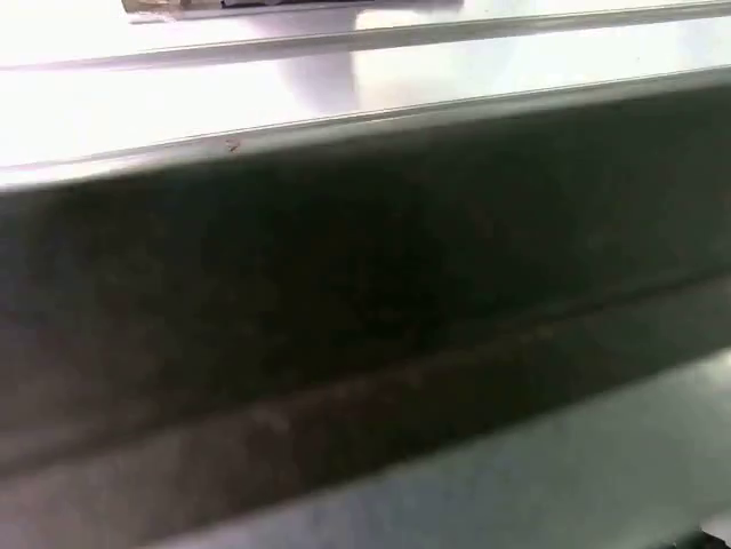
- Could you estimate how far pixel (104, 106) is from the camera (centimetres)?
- 18.5 cm
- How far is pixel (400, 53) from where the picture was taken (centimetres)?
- 21.7 cm
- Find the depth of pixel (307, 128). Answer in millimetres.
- 206 mm
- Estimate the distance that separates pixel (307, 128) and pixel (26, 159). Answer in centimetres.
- 11.4 cm
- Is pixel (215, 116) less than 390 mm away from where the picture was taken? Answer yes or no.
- Yes
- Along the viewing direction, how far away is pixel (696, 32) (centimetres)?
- 25.9 cm
